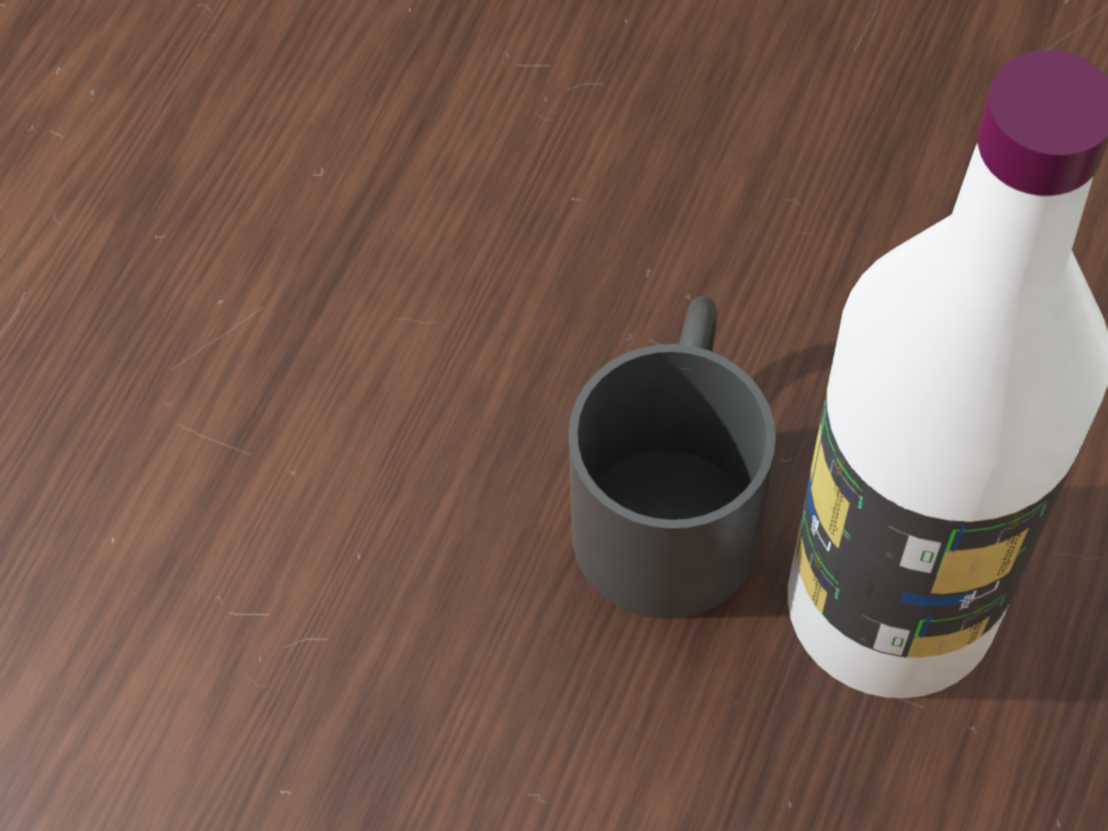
Operator: From where this photo was taken, how far away is the bottle at 957,401? Roughly is fine.
Robot: 55 cm or so.
Operator: What's the depth to the mug at 669,466? Roughly is fine.
Robot: Somewhere near 77 cm.
Operator: Depth to the spot at pixel 642,560, please. Roughly is fine.
Robot: Its depth is about 70 cm.
Operator: How far from the camera would you say the spot at pixel 1103,406 is? Roughly is fine.
Robot: The depth is 78 cm.
